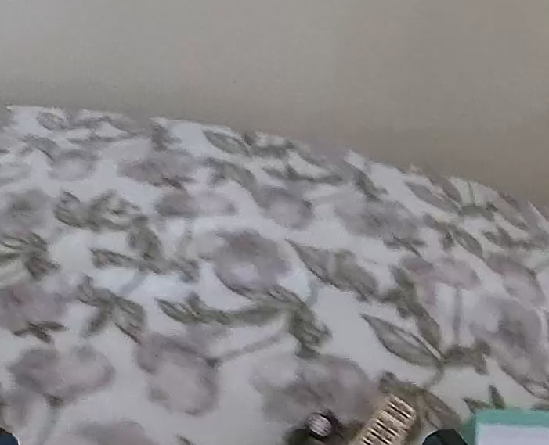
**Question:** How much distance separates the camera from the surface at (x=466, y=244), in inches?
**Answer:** Around 15.9 inches

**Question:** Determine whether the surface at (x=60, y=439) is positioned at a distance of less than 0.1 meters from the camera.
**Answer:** Nope

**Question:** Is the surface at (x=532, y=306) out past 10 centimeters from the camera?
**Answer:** Yep

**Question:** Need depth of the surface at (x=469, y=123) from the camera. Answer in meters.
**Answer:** Around 0.491 meters

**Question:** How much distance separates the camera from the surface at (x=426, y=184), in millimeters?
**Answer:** Around 468 millimeters

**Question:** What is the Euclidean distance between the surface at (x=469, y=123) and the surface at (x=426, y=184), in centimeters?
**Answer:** Around 9.7 centimeters

